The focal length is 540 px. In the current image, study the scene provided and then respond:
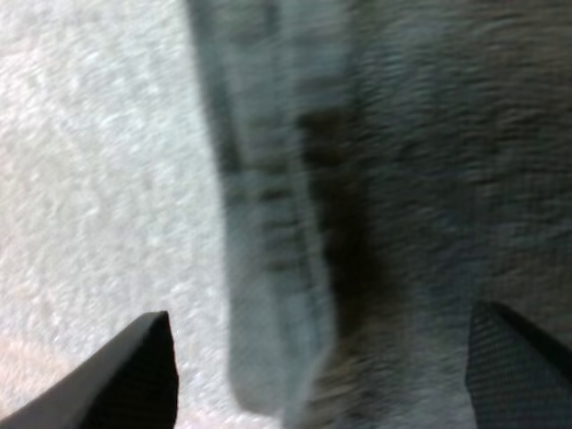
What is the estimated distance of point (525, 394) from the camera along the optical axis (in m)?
0.088

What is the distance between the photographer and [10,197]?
0.610ft

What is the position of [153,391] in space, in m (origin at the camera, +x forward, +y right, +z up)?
(0.098, -0.025, -0.031)

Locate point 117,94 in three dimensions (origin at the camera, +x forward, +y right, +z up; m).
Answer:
(0.155, -0.050, 0.036)

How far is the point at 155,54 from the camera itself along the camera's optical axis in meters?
0.146

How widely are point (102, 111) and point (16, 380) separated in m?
0.125

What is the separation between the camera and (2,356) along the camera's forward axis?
0.218 metres

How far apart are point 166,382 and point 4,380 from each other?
0.502ft

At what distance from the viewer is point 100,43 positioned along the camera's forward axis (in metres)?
0.152

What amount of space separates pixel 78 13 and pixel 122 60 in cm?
1.9

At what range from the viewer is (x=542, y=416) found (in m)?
0.083

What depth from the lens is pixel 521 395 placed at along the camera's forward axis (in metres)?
0.089

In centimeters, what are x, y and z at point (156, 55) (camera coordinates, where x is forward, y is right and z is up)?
(14.5, -3.6, 4.4)

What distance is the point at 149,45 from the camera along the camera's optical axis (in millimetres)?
145

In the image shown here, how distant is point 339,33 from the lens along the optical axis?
0.126 meters

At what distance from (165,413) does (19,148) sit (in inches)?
4.47
